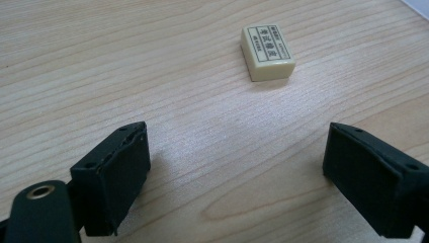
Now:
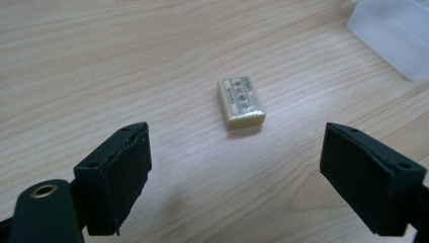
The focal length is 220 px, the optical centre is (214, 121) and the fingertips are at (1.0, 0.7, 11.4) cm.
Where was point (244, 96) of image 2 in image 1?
[272, 44]
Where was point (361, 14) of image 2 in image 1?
out of view
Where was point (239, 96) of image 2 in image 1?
[266, 44]
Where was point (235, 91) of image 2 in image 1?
[261, 39]
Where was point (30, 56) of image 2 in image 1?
[37, 3]
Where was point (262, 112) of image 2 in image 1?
[292, 62]
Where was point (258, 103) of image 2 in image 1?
[287, 52]
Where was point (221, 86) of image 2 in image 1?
[245, 34]
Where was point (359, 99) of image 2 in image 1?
[396, 56]
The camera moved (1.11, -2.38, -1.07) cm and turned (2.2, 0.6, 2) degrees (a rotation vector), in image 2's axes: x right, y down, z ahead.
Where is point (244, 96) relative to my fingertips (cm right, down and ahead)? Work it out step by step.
Match in image 1: (272, 44)
Lens distortion: small
Without the rotation = (272, 44) rotated by (-2.2, -0.6, -2) degrees = (266, 52)
Parallax in y = 52 - 96 = -44 px
Pixels from centre = 52 - 121 = -69 px
Depth = (focal length * move down - pixels from centre * move ahead) / parallax = (220 * (-2.38) - (-69) * (-1.07)) / (-44) = (-523.6 - 73.83) / (-44) = -597.43 / (-44) = 13.6 cm
Right of the camera = (x - centre x) * depth / focal length = (244 - 214) * 13.6 / 220 = 1.9 cm
Down from the camera = (y - centre y) * depth / focal length = (96 - 121) * 13.6 / 220 = -1.5 cm
Offset = (right, down, depth) - fingertips = (1.9, -1.5, 13.6) - (1.0, 0.7, 11.4) = (0.9, -2.2, 2.2) cm
Would the fingertips close on that exact spot? no
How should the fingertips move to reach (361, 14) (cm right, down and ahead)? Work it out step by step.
Match in image 1: out of view, so can't triangulate
Depth ≈ 16.9 cm
Right of the camera = (x - centre x) * depth / focal length = (361 - 214) * 16.9 / 220 = 11.3 cm
Down from the camera = (y - centre y) * depth / focal length = (14 - 121) * 16.9 / 220 = -8.2 cm
Offset = (right, down, depth) - fingertips = (11.3, -8.2, 16.9) - (1.0, 0.7, 11.4) = (10.3, -8.9, 5.5) cm
Would the fingertips close on that exact spot? no
